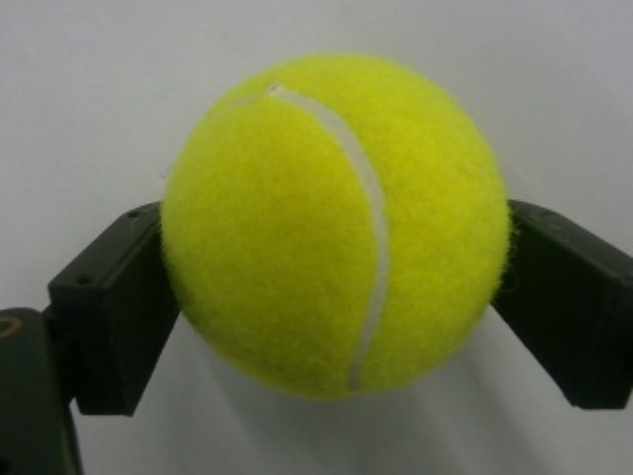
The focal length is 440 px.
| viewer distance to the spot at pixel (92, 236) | 124 mm. |
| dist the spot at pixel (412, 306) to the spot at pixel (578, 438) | 86 mm. |
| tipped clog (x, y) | No tipped clog in this image. |
